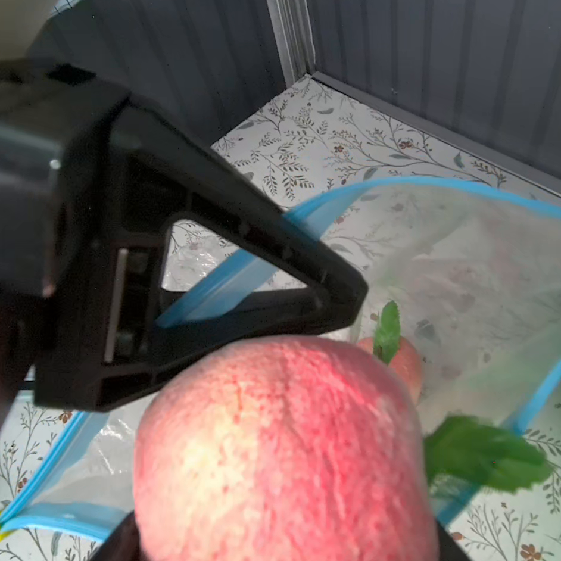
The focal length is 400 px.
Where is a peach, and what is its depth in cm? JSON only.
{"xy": [286, 491], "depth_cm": 6.7}
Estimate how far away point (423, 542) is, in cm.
7.1
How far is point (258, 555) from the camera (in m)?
0.064
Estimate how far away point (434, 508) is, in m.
0.111
